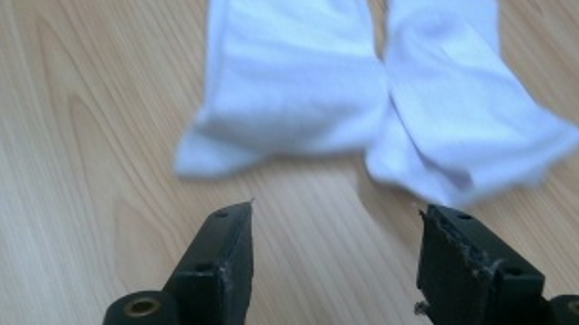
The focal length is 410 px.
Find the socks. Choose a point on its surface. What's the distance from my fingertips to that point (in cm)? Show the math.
Where the fingertips would meet: at (328, 250), depth ≈ 11.2 cm
Socks: at (369, 85), depth ≈ 20.9 cm
Forward = object depth - fingertip depth = 20.9 - 11.2 = 9.7 cm
Right of the fingertips ≈ 2.9 cm
Down from the fingertips ≈ -7.7 cm
Distance = sqrt(forward^2 + right^2 + down^2) = sqrt(9.7^2 + 2.9^2 + (-7.7)^2) = 12.7 cm
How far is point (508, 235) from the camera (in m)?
0.207
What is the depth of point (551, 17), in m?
0.266
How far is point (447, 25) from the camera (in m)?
0.244
